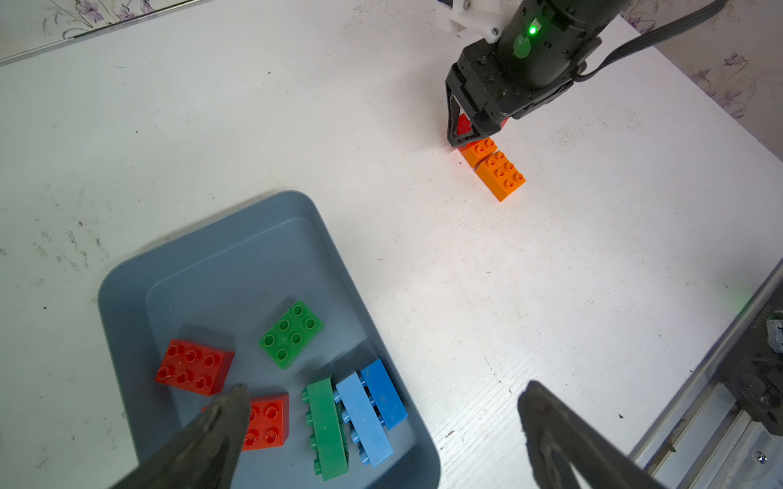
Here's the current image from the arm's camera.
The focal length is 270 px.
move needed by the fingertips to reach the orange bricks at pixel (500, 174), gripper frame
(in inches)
I can touch the orange bricks at pixel (500, 174) with my fingertips by moving 5.2 inches right, 0.3 inches up and 10.2 inches forward.

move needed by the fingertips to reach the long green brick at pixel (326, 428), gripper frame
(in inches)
I can touch the long green brick at pixel (326, 428) with my fingertips by moving 1.8 inches left, 5.1 inches down and 2.6 inches forward.

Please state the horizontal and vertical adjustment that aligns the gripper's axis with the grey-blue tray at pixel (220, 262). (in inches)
To center the grey-blue tray at pixel (220, 262) on the tool axis, the gripper moves 6.6 inches left and 2.1 inches down.

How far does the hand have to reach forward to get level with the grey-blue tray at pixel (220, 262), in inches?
The fingertips would draw even with the grey-blue tray at pixel (220, 262) after a forward move of 6.8 inches.

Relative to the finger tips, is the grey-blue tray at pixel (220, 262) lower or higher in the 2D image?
In the 2D image, the grey-blue tray at pixel (220, 262) appears higher than the finger tips.

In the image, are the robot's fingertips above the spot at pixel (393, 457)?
Yes.

